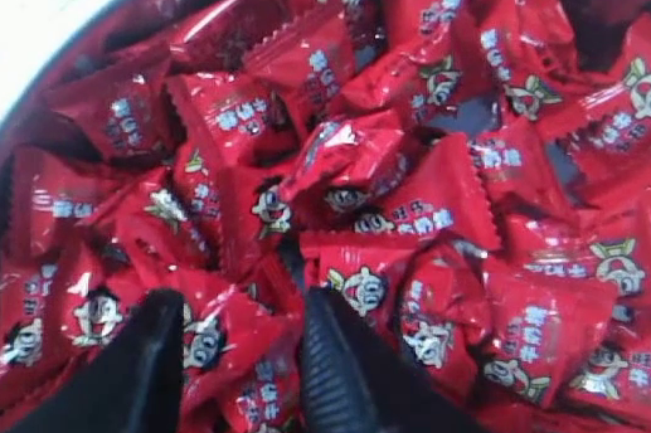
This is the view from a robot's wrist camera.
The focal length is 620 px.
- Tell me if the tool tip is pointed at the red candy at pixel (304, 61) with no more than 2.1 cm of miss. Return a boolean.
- False
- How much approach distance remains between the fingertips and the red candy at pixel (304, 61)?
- 5.0 cm
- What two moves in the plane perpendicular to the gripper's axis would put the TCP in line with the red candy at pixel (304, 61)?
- Right: 1.5 cm and up: 4.3 cm
